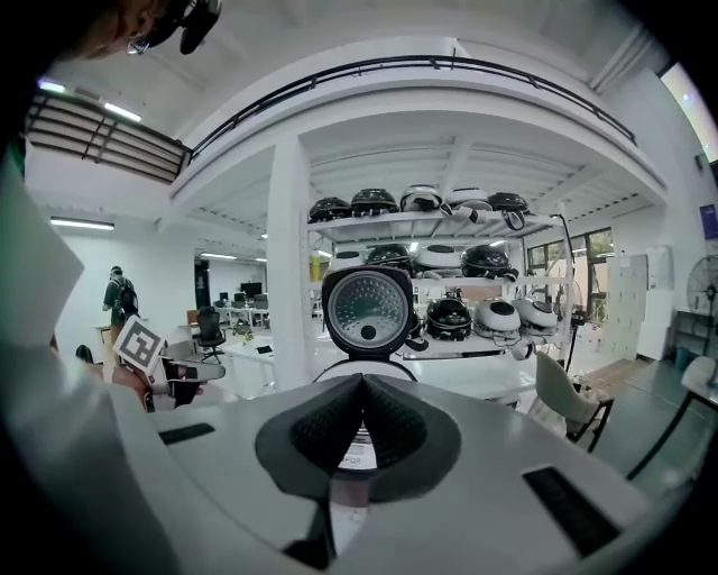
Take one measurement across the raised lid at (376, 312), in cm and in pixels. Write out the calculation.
Real span ≈ 26.6 cm
Edges: (323, 312), (413, 312)
Span in the image = 413 − 323 = 90 px
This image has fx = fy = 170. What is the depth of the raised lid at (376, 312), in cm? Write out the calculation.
Distance from the camera = focal length × real span ÷ span in the image = 170 × 26.6 ÷ 90 = 50.2 cm
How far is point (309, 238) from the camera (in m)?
1.191
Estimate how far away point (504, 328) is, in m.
0.932
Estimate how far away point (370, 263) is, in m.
1.148
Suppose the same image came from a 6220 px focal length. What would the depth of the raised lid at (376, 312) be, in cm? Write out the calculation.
Distance from the camera = focal length × real span ÷ span in the image = 6220 × 26.6 ÷ 90 = 1838.4 cm
